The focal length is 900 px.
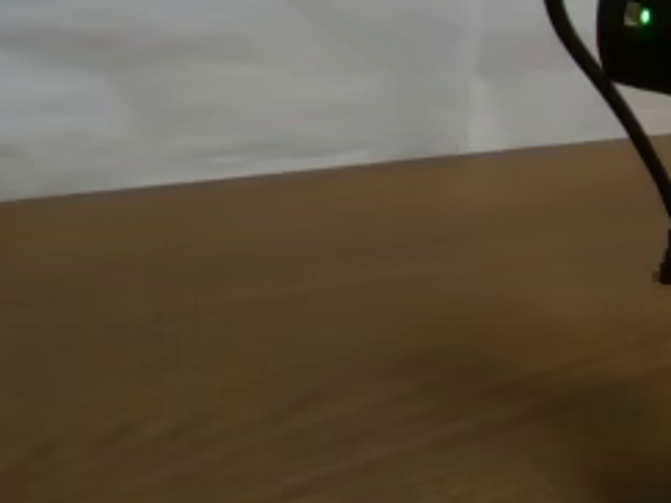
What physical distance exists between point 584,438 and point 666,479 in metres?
0.04

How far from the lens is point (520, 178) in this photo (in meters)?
0.64

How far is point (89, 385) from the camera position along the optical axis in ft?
1.45

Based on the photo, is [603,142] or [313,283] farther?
[603,142]

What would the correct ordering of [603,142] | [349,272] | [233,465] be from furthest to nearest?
[603,142], [349,272], [233,465]

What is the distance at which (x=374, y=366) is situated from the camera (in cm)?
44.5

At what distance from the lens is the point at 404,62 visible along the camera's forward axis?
25.26 inches

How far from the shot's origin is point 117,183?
25.22 inches

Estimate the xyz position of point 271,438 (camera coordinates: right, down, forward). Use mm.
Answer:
(-27, 82, 398)

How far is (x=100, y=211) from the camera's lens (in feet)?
2.00

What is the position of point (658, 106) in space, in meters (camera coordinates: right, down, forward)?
(0.262, -0.117, 0.700)

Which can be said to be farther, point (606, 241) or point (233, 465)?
point (606, 241)

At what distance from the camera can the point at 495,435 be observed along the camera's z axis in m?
0.39

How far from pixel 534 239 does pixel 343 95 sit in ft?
0.59

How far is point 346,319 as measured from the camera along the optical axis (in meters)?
0.48

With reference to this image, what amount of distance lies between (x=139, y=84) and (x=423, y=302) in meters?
0.25

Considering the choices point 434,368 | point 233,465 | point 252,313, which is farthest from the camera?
point 252,313

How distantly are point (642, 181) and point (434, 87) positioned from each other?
0.548 feet

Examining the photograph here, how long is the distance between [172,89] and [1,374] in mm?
242

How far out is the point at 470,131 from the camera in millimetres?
678

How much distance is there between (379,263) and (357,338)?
3.18 inches

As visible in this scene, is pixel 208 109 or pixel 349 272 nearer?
pixel 349 272

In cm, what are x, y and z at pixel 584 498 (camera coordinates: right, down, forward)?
(10.2, 10.1, 35.6)
